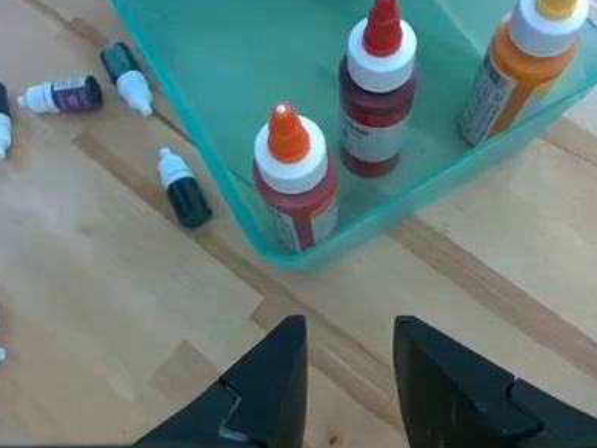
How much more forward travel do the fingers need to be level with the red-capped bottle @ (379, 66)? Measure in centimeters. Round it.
11 centimeters
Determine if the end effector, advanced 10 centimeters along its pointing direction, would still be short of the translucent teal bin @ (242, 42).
yes
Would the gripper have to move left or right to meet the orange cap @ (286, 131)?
left
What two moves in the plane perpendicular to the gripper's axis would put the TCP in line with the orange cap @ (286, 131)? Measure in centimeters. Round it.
2 centimeters left, then 4 centimeters up
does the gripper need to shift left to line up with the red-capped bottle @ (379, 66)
no
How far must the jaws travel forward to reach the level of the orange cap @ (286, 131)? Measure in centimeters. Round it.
8 centimeters
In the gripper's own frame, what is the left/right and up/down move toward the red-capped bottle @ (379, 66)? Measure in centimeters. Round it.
1 centimeter right; 6 centimeters up
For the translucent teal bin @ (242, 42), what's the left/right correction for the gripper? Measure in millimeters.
55 millimeters left
